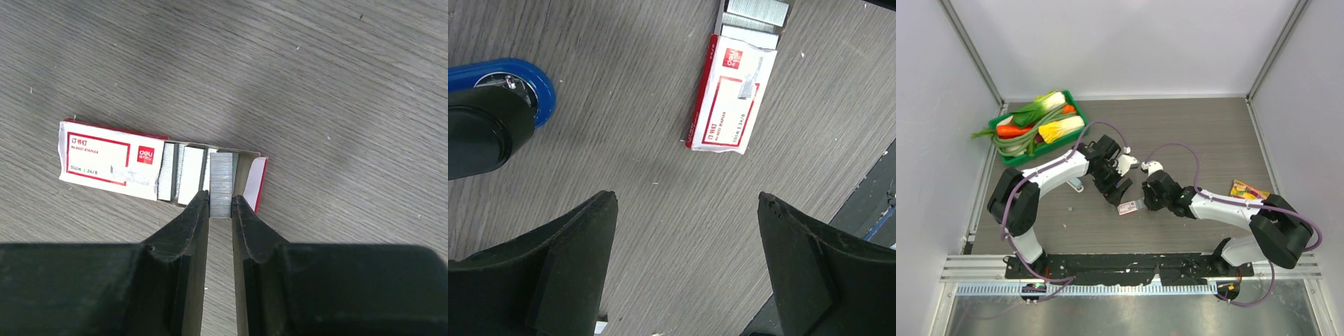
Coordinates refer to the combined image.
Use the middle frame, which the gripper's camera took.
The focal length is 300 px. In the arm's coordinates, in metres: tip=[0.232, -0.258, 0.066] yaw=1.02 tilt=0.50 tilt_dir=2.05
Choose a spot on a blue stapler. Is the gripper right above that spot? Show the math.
Blue stapler: pixel (505, 99)
Where the gripper would land: (664, 155)
Error right in the image ≈ -0.069 m
Error up in the image ≈ 0.054 m
Image right, in the arm's axes = (cos(yaw), sin(yaw)) = (cos(1.02), sin(1.02)) = (0.523, 0.852)
Image up, in the arm's axes = (-sin(yaw), cos(yaw)) = (-0.852, 0.523)
Move = error right · image right + error up · image up = -0.069 · (0.523, 0.852) + 0.054 · (-0.852, 0.523) = (-0.082, -0.031) m
New position = tip + move = (0.232, -0.258) + (-0.082, -0.031) = (0.150, -0.289) m
Length of the move = √((-0.082)² + (-0.031)²) = 0.088 m
Lined up (within 0.02 m)? 0.088 ≥ 0.02, so no
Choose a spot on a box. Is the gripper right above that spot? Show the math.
Box: pixel (731, 95)
Where the gripper would land: (664, 155)
Error right in the image ≈ 0.039 m
Error up in the image ≈ 0.040 m
Image right, in the arm's axes = (cos(yaw), sin(yaw)) = (cos(1.02), sin(1.02)) = (0.523, 0.852)
Image up, in the arm's axes = (-sin(yaw), cos(yaw)) = (-0.852, 0.523)
Move = error right · image right + error up · image up = 0.039 · (0.523, 0.852) + 0.040 · (-0.852, 0.523) = (-0.014, 0.054) m
New position = tip + move = (0.232, -0.258) + (-0.014, 0.054) = (0.218, -0.204) m
Length of the move = √((-0.014)² + 0.054²) = 0.056 m
Lined up (within 0.02 m)? 0.056 ≥ 0.02, so no
